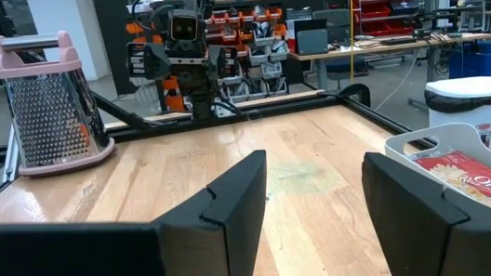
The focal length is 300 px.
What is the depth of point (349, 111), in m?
0.739
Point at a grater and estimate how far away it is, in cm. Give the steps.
Location: (66, 144)
Opposite edges: (40, 35), (69, 171)
Span in pixels = sqrt((69 - 40)^2 + (171 - 35)^2) = 139 px
Physical span: about 24.8 cm
Depth = focal length * physical span / span in pixels = 300 * 24.8 / 139 = 53.5 cm
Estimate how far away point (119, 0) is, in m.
3.530
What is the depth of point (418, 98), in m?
3.121
